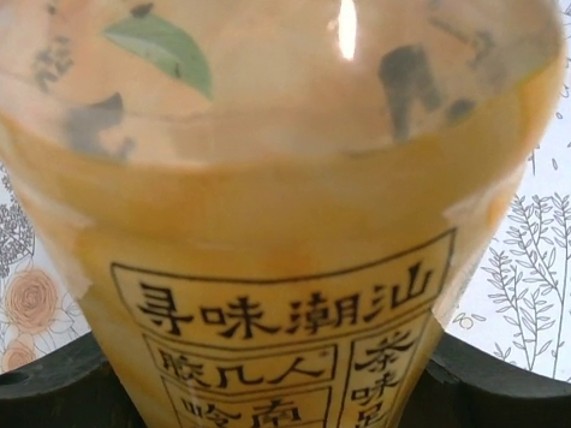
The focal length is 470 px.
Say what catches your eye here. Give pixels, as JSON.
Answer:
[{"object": "tall amber-yellow bottle", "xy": [274, 243]}]

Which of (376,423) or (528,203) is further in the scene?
(528,203)

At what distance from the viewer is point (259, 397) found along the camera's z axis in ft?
0.221

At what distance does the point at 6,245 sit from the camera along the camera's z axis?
302 mm

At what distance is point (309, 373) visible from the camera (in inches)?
2.58

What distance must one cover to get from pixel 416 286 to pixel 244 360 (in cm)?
2.5

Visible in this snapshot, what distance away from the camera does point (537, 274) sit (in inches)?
9.31

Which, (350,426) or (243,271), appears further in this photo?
(350,426)

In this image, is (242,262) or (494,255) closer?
(242,262)

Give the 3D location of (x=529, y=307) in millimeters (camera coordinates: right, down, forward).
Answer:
(121, 46, 235)

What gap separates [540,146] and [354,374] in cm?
22.1

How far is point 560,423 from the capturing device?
0.164 feet

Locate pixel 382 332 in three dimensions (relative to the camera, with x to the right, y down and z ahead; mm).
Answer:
(13, 16, 64)

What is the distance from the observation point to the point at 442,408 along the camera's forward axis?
0.248 feet

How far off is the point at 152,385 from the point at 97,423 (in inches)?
0.52

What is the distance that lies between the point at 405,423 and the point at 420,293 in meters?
0.044

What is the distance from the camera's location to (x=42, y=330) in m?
0.288

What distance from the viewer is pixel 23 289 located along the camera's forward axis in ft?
0.967
